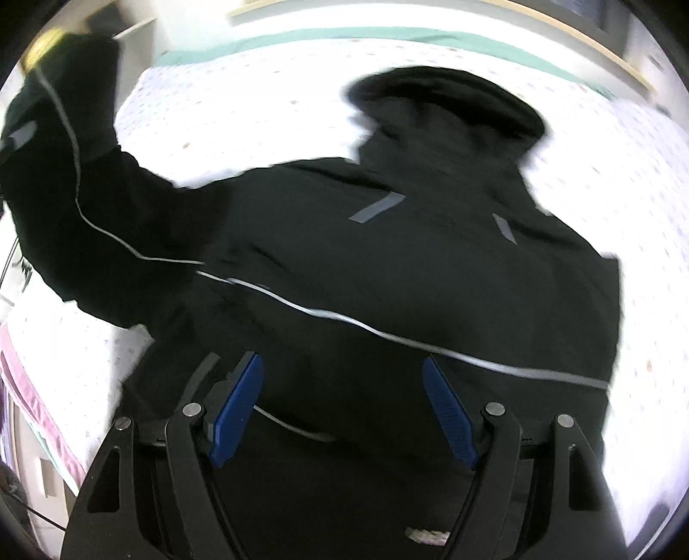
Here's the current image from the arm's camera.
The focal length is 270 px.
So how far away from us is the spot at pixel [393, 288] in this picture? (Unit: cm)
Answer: Its depth is about 22 centimeters.
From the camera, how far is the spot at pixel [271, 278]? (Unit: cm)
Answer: Roughly 25 centimeters from the viewpoint.
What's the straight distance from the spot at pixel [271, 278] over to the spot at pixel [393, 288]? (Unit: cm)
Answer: Somewhere around 12 centimeters.
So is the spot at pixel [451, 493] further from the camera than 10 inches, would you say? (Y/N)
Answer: N
